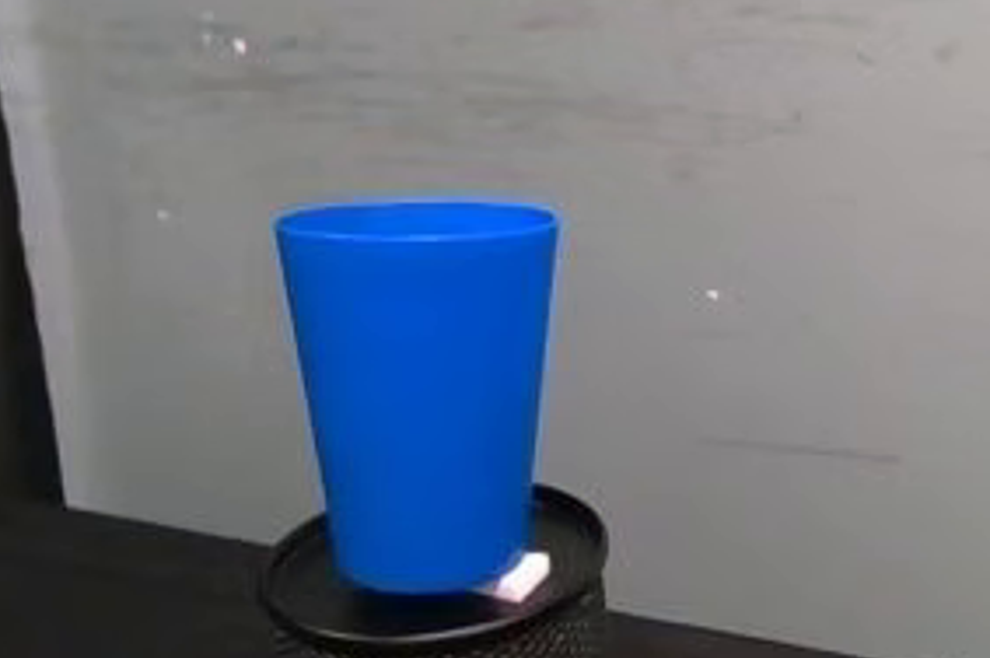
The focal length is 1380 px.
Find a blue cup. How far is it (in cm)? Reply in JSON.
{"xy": [421, 299], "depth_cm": 27.1}
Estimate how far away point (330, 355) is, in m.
0.278
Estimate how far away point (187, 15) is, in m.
0.886
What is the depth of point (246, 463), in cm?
98.0
